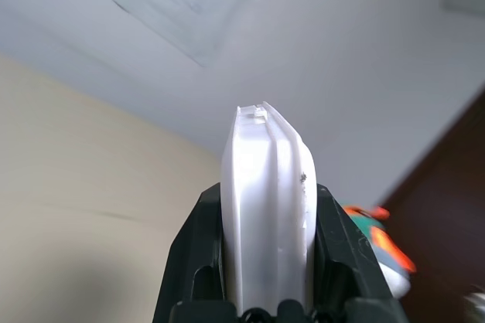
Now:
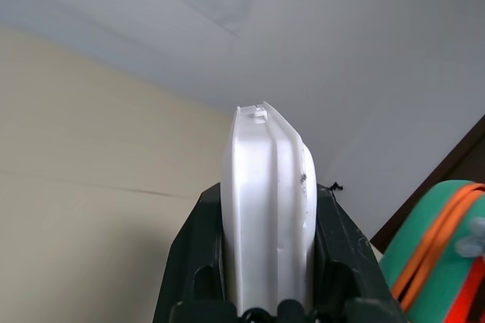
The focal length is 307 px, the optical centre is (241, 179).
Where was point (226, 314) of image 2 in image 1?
on the gripper
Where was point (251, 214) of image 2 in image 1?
moved
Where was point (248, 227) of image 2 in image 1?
moved
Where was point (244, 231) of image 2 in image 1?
moved
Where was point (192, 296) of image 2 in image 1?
on the gripper
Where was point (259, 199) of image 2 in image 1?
moved
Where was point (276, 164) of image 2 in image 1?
moved
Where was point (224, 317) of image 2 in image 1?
on the gripper
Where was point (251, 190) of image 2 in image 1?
moved
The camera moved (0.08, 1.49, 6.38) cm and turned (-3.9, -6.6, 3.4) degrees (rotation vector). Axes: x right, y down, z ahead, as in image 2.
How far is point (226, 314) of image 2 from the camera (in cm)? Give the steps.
Match in image 1: it moves with the camera, so can't triangulate
Depth by eye ≈ 6.2 cm
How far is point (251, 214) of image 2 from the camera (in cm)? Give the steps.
Match in image 1: it moved, so can't triangulate
Depth by eye ≈ 8.3 cm
